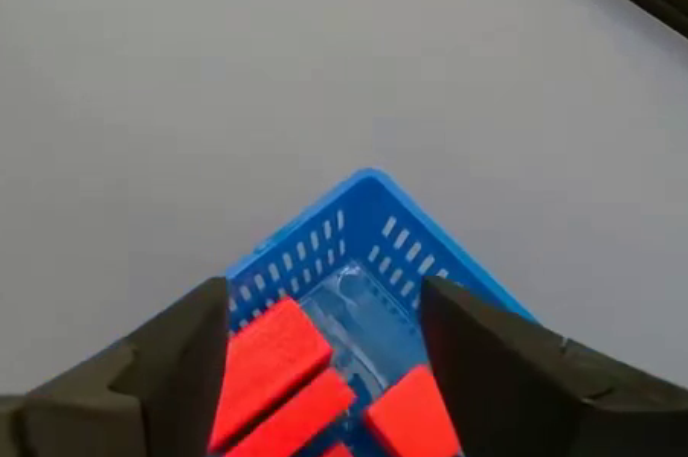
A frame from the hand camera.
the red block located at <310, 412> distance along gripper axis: 4.5cm
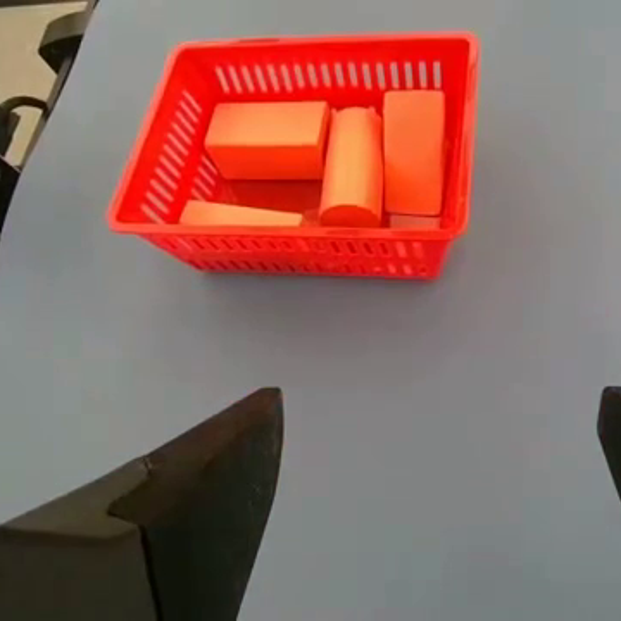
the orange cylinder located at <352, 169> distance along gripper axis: 16.6cm
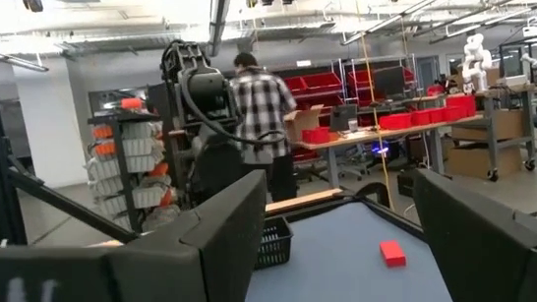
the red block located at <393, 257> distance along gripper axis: 29.6cm
